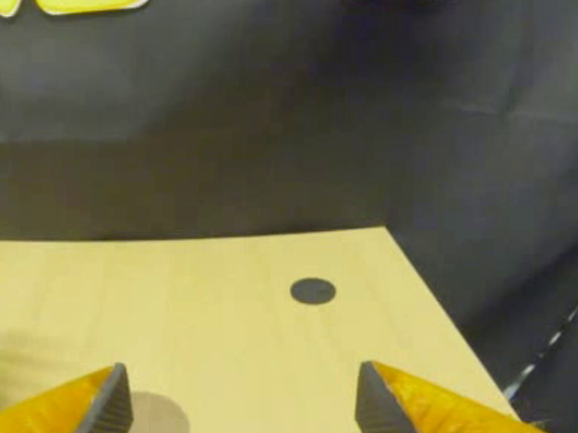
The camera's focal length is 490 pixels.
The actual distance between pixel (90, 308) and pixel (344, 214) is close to 387 millimetres.
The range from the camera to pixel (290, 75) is 571 millimetres.
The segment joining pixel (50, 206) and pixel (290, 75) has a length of 409 millimetres.
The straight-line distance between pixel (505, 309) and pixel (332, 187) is 442 millimetres.
